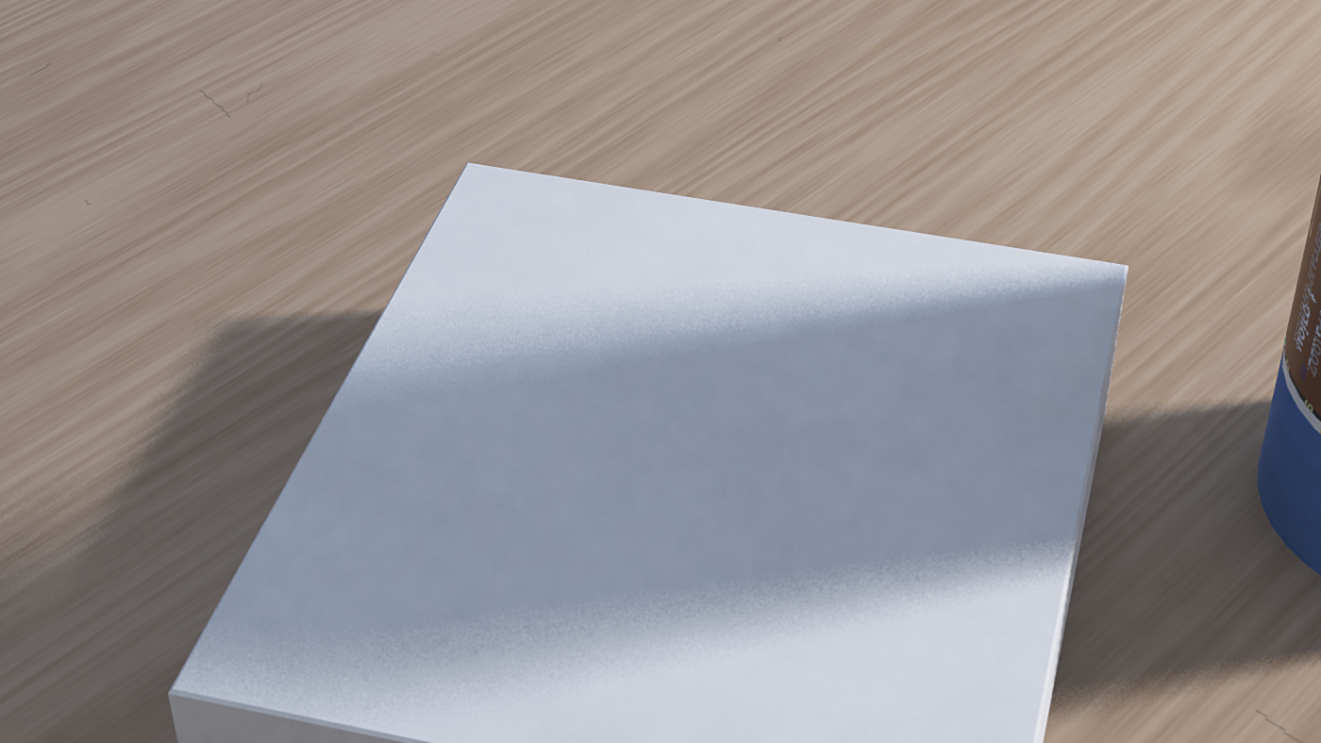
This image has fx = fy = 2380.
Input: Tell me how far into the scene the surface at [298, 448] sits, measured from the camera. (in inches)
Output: 24.7 inches
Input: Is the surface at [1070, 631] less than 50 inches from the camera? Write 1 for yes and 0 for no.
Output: 1
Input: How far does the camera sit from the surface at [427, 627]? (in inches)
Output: 20.1 inches
